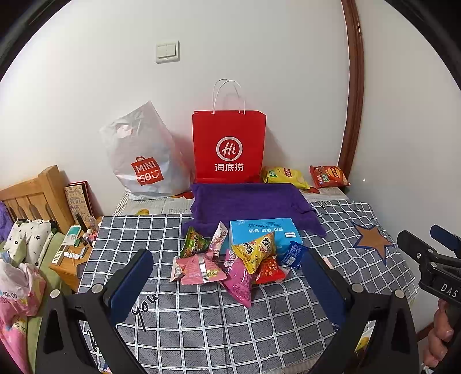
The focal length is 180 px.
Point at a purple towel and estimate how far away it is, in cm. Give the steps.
Position in the image: (224, 203)
Edges: (190, 209), (313, 210)
Size in the image = √((313 - 190)² + (210 - 209)²) = 123 px
Physical size ≈ 35.7 cm
Distance = focal length × physical size / size in the image = 180 × 35.7 / 123 = 52.2 cm
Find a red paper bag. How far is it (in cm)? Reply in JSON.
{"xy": [228, 138], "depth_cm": 53.5}
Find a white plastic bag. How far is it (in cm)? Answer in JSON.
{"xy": [144, 156], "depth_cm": 48.1}
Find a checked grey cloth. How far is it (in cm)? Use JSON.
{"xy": [178, 329], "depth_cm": 24.6}
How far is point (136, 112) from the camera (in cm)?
37.8
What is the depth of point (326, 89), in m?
0.565
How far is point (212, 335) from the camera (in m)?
0.238
